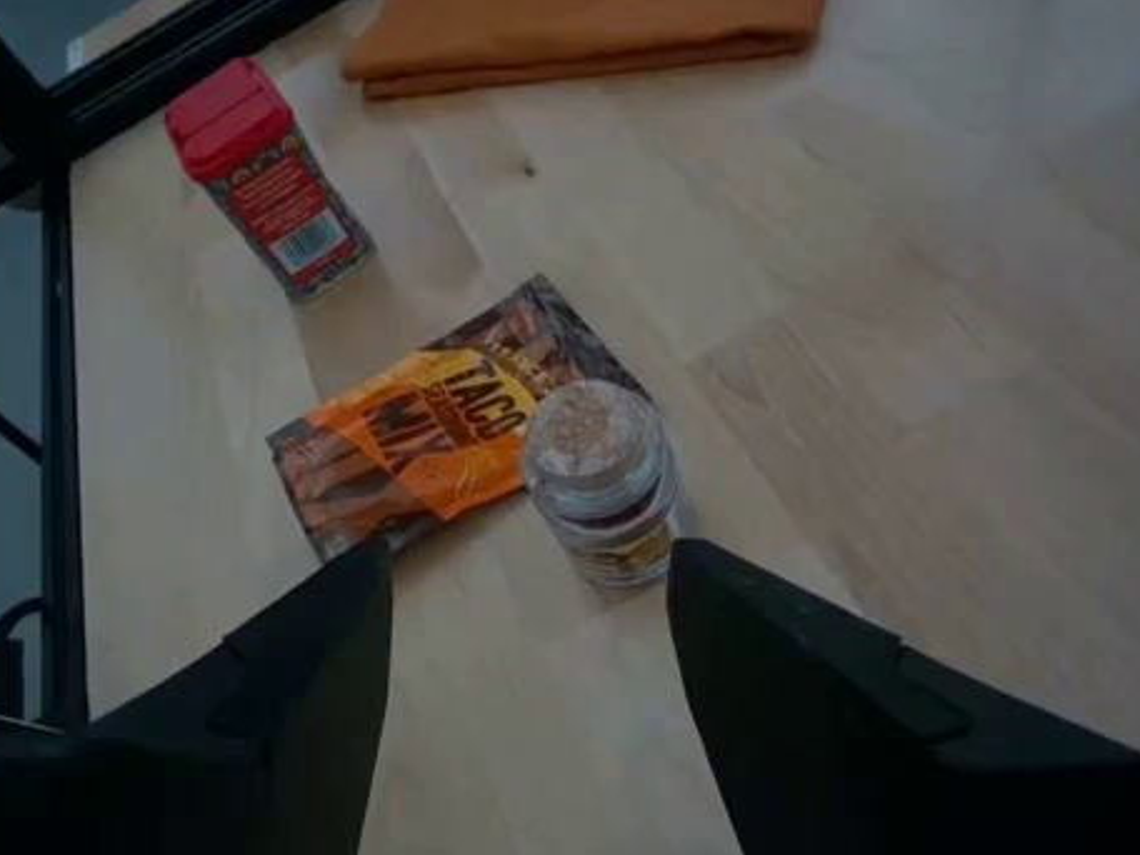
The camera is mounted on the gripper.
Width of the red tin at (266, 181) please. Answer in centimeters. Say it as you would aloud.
Four centimetres

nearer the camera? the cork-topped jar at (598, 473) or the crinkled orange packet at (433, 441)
The cork-topped jar

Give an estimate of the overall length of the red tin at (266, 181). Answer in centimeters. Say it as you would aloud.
Ten centimetres

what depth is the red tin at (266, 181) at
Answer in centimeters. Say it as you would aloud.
Thirty-two centimetres

